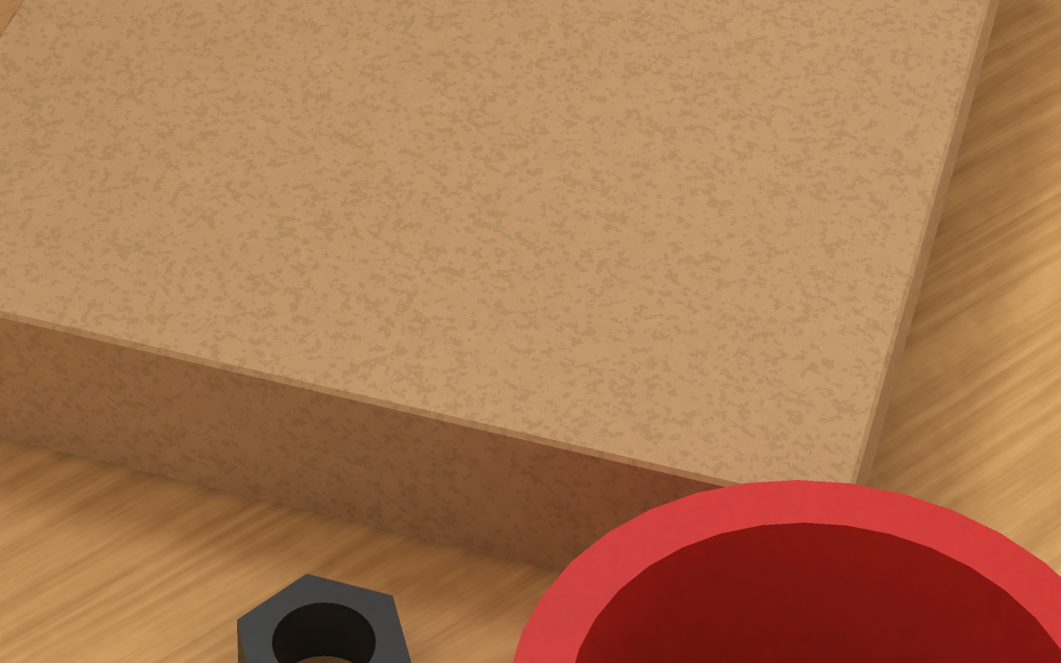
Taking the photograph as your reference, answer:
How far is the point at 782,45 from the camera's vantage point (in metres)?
0.586

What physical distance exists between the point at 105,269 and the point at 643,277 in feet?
0.302

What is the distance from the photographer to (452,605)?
526 mm

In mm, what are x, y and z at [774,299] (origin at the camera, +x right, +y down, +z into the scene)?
(42, -5, 537)

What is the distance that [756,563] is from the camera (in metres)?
0.483

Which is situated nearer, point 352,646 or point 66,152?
point 352,646

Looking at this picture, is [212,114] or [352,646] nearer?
[352,646]

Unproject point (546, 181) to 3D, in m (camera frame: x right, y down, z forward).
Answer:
(0.003, -0.027, 0.556)

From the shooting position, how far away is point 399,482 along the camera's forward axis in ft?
1.729

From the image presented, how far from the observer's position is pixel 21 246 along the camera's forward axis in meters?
0.537

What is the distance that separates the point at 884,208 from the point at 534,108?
0.066 meters

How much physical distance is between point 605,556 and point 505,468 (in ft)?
0.164

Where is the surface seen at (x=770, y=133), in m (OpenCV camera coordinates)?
(0.044, -0.036, 0.568)

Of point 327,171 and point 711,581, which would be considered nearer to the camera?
point 711,581

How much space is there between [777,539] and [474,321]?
0.250 ft

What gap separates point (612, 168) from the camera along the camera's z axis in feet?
1.833

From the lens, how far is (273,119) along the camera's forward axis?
564mm

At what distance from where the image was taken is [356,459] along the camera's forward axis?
526 mm

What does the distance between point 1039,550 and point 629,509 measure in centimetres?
7.6

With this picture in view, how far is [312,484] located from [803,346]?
0.284 ft

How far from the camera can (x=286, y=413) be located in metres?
0.523
